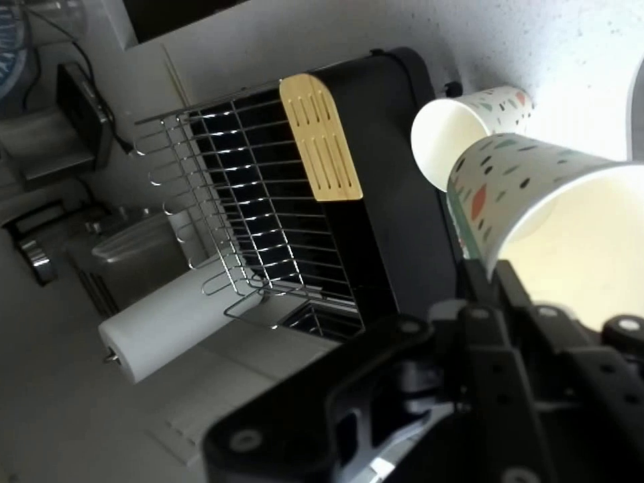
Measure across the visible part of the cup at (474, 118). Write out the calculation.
Actual size ≈ 12.4 cm
Endpoints: (416, 160), (519, 88)
Size in the image = sqrt((519 - 416)^2 + (160 - 88)^2) = 126 px
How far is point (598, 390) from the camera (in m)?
0.092
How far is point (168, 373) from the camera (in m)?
1.119
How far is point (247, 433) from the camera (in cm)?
8.6
